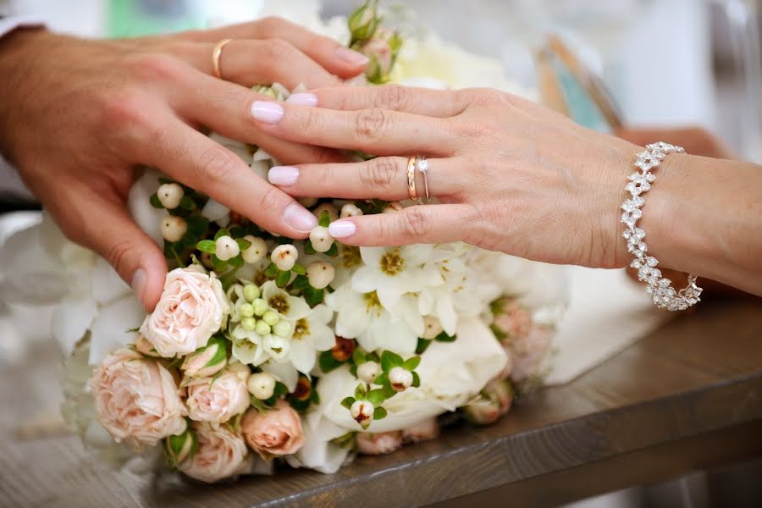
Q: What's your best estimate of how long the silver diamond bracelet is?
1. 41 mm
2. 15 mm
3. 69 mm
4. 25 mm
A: 3
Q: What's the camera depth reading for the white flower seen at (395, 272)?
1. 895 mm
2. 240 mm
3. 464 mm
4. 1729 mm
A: 3
